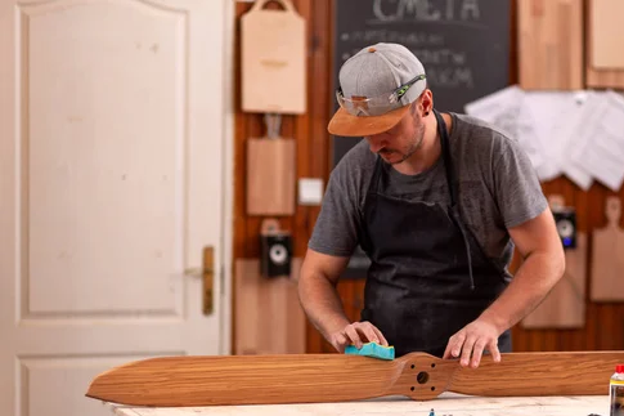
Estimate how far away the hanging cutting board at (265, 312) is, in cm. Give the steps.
Opposite edges: (255, 259), (255, 354)
Real size ≈ 37.7 cm
Apparent size = 354 − 259 = 95 px
Focal length ≈ 1120 px
Depth = focal length × real size / apparent size = 1120 × 37.7 / 95 = 444.5 cm
